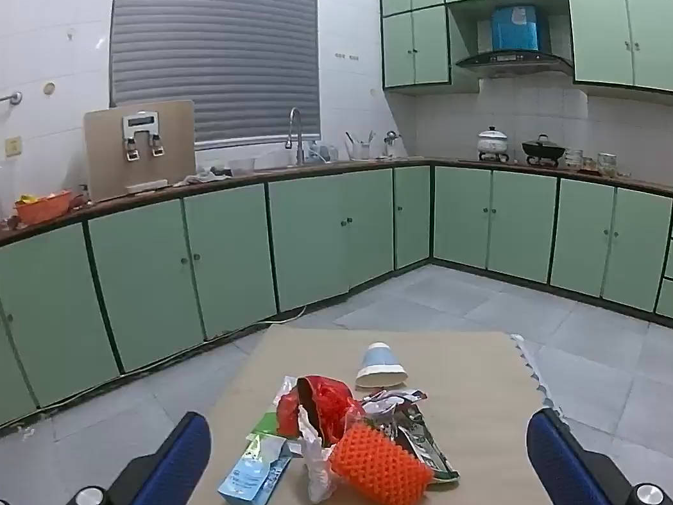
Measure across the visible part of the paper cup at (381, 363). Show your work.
Physical span ~ 8.1 cm
Edges: (381, 342), (381, 387)
Span in the image = 387 - 342 = 45 px
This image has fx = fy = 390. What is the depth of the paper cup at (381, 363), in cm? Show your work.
Depth = focal length * physical span / span in the image = 390 * 8.1 / 45 = 70.2 cm
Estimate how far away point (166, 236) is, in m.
1.476
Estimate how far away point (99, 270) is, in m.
1.289
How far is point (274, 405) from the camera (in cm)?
60.3
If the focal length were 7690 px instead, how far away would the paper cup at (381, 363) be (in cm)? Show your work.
Depth = focal length * physical span / span in the image = 7690 * 8.1 / 45 = 1384.2 cm
